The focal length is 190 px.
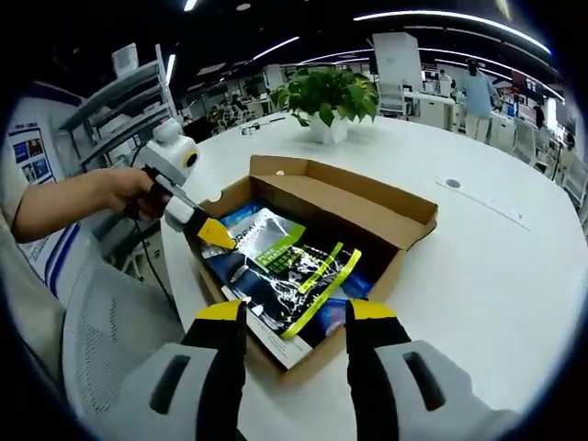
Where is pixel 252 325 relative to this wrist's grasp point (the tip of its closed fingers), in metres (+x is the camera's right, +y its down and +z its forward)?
(-0.050, 0.043, 0.025)

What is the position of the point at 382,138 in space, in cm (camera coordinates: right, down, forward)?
(33.4, -30.1, 64.2)

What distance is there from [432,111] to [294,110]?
9.095 ft

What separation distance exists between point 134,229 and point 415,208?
2.023 metres

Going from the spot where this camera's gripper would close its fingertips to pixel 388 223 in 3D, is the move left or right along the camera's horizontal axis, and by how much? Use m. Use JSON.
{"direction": "right", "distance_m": 0.107}

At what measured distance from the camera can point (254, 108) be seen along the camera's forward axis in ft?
16.509

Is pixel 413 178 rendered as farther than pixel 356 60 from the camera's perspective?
No

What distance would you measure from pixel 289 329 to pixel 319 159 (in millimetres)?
508

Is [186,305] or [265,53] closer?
[186,305]

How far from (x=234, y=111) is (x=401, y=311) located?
20.005ft

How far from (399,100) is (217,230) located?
3.396 metres

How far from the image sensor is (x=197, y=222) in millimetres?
206

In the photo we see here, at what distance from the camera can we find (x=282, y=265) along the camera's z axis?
0.659 feet

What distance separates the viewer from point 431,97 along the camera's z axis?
6.578ft

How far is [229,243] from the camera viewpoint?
0.225 meters

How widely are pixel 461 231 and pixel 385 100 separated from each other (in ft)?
10.687

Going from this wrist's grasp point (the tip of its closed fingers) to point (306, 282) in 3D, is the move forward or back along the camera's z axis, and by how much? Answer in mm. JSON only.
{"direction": "forward", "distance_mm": 53}

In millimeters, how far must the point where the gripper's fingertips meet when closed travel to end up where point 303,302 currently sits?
44

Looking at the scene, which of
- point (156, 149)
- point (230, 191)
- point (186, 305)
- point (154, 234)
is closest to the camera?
point (156, 149)

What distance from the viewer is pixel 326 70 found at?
1.512 feet

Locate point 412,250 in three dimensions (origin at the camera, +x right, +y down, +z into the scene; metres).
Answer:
(0.178, 0.051, 0.253)

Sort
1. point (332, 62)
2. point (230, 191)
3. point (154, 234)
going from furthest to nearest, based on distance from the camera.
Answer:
point (332, 62) → point (154, 234) → point (230, 191)

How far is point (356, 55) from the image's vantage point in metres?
4.217

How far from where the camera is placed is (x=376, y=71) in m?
4.093

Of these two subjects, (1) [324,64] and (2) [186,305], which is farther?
(1) [324,64]

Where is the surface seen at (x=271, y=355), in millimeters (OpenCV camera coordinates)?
(-20, 118, 134)

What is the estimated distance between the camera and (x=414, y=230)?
22.3 cm
